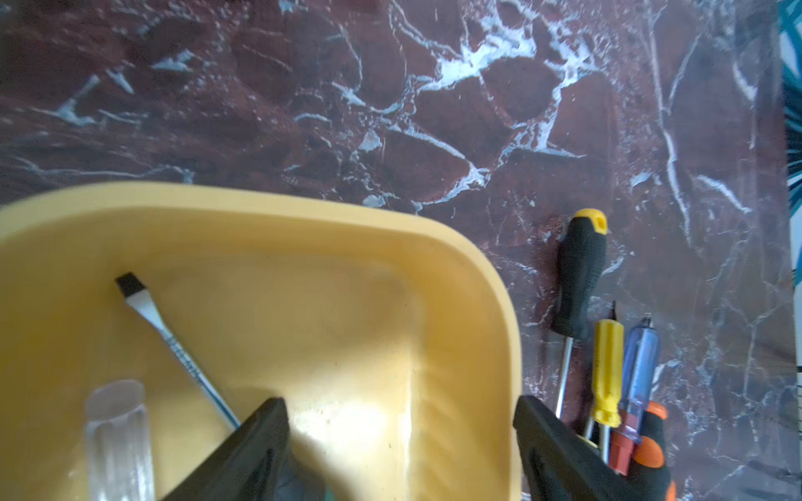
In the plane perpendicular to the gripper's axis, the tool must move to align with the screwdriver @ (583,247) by 12.8cm right and 0.0cm up.
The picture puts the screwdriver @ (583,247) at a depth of 19.6cm.
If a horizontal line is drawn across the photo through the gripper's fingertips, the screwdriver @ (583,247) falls above it.
